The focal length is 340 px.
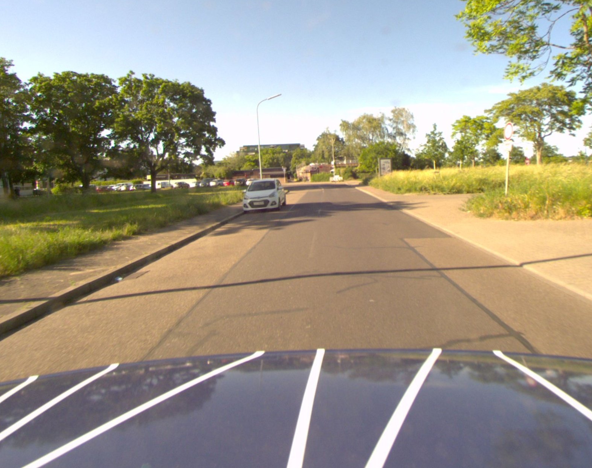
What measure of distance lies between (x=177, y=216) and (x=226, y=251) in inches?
237

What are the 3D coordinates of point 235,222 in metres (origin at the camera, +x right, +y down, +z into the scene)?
(-2.36, -0.54, 14.06)

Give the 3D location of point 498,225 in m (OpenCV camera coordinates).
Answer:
(5.64, -0.22, 9.23)

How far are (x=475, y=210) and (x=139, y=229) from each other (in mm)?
10985

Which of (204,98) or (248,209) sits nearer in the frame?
(248,209)

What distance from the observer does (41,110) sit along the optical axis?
40.9 meters

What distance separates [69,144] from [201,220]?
40.7m

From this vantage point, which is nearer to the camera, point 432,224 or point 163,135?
point 432,224

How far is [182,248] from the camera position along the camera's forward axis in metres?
9.40

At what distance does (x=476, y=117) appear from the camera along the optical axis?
189 feet

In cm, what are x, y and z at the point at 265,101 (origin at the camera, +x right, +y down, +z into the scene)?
(-273, -1198, 2994)

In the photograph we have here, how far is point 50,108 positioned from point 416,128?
55.6 metres

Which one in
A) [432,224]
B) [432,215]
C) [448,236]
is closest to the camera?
[448,236]

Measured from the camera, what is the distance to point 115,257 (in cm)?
829

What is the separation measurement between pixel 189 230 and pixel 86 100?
40257 mm

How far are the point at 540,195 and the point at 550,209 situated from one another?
1.06 m

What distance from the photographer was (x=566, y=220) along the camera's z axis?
8.57 metres

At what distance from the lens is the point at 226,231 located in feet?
38.6

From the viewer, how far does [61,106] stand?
40.2 meters

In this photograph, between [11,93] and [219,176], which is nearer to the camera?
[11,93]

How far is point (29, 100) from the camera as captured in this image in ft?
128

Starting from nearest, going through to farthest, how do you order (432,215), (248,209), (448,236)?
(448,236) → (432,215) → (248,209)

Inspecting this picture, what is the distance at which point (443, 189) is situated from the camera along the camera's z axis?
20.2 metres
